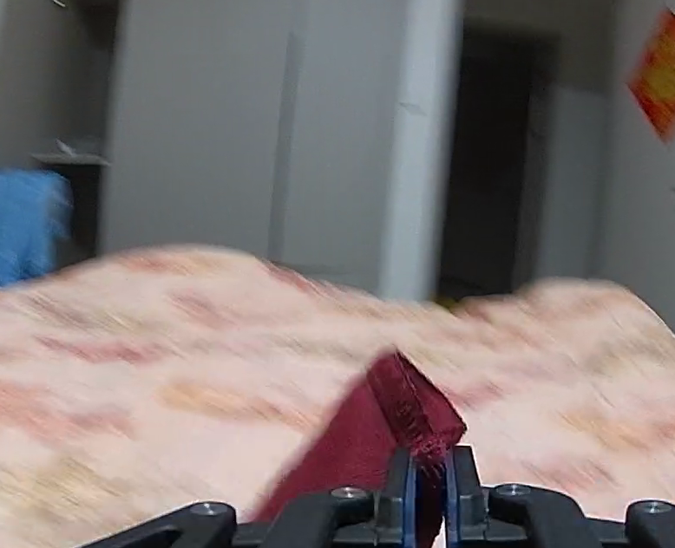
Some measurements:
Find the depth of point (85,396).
0.75 m.
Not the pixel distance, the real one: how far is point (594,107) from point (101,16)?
3.10 m.
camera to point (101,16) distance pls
3.21 m.
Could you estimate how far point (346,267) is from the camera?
2.87 m.
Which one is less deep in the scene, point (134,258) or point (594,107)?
Point (134,258).
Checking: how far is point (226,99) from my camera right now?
2.79 m.
